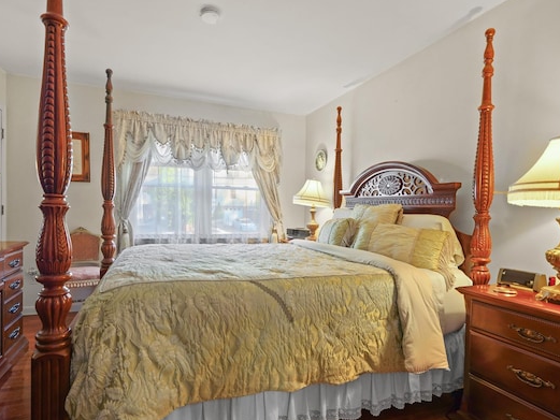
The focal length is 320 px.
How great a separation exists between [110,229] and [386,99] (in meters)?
2.89

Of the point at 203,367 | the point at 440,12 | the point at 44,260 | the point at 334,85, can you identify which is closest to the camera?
the point at 44,260

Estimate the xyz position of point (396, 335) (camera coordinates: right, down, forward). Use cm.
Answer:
(63, 68, 174)

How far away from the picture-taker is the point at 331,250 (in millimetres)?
2422

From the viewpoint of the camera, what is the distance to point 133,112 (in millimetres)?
3860

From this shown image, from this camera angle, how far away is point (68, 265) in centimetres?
117

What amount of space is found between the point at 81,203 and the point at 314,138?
3.17m

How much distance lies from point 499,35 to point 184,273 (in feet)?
8.38

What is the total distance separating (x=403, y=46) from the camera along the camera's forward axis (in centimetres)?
276

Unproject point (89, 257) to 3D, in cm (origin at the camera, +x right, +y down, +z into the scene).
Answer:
(-220, 54, 365)

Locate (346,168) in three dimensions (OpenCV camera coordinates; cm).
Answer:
(82, -52, 388)

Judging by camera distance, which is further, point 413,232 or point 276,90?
point 276,90

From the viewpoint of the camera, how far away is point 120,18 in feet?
7.74

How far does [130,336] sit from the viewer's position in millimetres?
1306

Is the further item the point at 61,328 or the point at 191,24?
the point at 191,24

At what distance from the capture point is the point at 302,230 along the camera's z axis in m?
4.28

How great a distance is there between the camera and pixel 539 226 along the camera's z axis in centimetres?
190

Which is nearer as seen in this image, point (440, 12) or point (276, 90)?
point (440, 12)

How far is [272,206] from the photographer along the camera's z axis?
4.60m

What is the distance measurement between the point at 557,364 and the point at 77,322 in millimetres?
1981

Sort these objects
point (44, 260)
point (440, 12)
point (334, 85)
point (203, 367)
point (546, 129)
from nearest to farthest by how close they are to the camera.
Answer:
point (44, 260) → point (203, 367) → point (546, 129) → point (440, 12) → point (334, 85)

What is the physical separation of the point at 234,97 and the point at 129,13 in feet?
6.11

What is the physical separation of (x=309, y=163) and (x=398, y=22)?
2.54 meters
